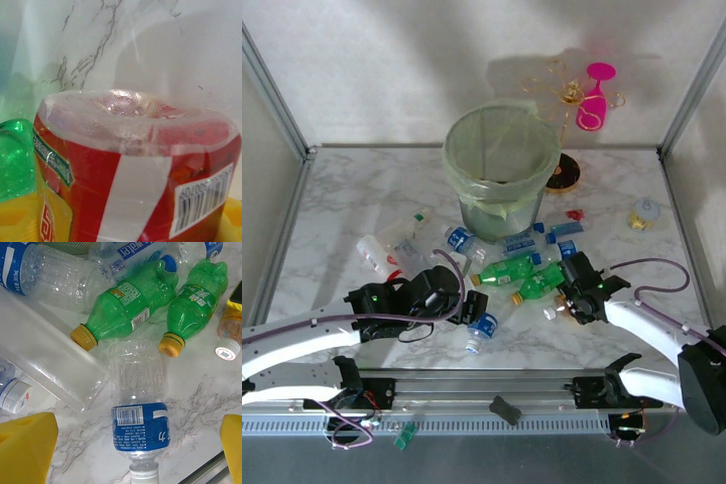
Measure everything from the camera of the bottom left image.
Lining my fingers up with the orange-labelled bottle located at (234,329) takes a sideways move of 13.5 centimeters to the right.
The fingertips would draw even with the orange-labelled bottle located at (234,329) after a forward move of 20.2 centimeters.
